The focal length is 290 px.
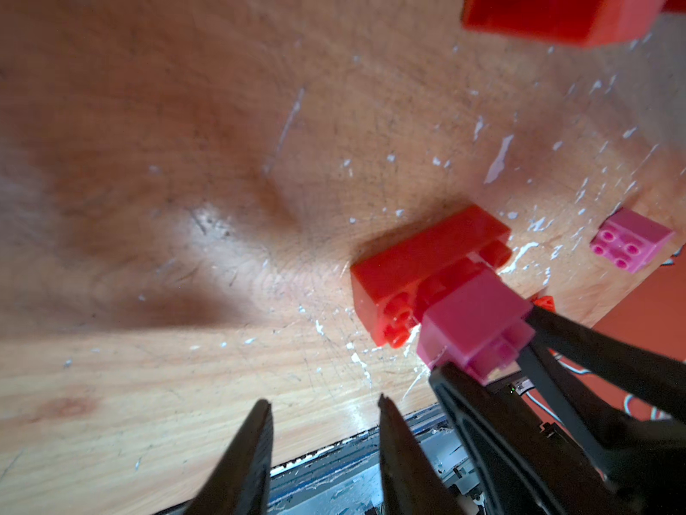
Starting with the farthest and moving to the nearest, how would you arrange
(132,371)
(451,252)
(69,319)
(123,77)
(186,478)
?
(186,478) > (451,252) > (132,371) > (69,319) > (123,77)

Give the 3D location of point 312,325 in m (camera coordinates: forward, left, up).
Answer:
(0.124, 0.013, -0.027)

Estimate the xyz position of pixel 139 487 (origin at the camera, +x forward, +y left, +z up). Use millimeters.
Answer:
(134, 99, -104)

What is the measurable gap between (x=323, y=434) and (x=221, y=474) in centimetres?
16.9

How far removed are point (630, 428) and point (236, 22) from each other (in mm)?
184

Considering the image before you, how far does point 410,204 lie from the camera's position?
0.354 feet

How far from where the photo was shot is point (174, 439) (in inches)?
4.88

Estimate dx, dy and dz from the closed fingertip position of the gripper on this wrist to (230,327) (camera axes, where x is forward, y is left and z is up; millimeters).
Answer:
(3, 32, 25)

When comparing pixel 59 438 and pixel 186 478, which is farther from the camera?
pixel 186 478

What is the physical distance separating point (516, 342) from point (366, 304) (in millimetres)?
55

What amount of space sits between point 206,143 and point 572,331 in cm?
15.1

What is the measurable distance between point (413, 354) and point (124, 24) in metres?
0.206

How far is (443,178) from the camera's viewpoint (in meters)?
0.108

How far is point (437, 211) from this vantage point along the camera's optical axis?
0.119 meters

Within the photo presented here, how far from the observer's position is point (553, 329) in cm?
13.0

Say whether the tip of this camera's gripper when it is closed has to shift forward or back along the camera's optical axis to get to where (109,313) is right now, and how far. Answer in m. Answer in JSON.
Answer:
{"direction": "back", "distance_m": 0.024}

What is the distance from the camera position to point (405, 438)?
0.078m

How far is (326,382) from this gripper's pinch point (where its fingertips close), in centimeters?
7.1

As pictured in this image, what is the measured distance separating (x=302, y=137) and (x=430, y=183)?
55 mm

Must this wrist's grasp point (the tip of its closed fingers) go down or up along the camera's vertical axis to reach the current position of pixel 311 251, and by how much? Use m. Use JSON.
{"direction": "up", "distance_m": 0.050}

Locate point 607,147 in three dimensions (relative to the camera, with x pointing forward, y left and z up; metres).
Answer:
(0.160, -0.137, 0.054)

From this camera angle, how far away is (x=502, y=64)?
9.0 cm

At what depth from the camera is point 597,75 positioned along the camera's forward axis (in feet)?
0.386

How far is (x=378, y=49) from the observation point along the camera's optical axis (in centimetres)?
6.8

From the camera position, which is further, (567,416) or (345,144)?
(567,416)

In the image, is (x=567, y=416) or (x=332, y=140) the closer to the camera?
(x=332, y=140)

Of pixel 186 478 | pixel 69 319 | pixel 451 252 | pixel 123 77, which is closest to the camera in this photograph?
pixel 123 77
